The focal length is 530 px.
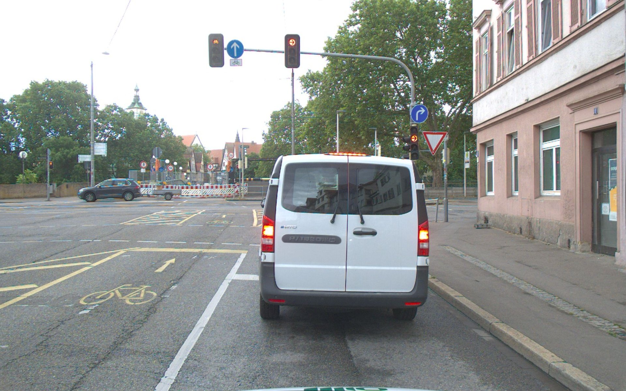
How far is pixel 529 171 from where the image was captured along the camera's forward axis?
1448cm

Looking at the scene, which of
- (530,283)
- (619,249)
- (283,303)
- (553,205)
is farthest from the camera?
(553,205)

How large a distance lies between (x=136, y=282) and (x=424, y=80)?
38.7 m

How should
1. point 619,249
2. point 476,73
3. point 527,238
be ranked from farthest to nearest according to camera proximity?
point 476,73, point 527,238, point 619,249

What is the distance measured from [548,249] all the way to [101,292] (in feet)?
31.2

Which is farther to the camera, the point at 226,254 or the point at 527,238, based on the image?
the point at 527,238

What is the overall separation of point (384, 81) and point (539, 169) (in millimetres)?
29419

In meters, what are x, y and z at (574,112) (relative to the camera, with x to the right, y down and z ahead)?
(5.72, -1.70, 11.76)

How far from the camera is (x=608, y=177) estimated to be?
1144 cm

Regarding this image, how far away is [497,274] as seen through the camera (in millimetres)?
9196

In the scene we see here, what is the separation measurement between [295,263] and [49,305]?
354 cm

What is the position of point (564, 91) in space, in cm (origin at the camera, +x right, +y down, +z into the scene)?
(566, -221, 1211)

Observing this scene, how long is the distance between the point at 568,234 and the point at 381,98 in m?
31.2

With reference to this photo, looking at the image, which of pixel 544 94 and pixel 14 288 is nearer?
pixel 14 288

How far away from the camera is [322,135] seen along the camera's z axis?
4832 cm

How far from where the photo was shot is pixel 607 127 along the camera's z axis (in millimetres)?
10846

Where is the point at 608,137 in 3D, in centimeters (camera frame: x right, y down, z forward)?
(634, -115, 1152)

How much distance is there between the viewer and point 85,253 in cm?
1120

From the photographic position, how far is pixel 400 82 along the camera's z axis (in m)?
45.6

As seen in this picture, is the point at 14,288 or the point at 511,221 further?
the point at 511,221

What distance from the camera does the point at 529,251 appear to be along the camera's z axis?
1197 centimetres

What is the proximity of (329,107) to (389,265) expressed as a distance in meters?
42.1

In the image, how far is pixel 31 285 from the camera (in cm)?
795
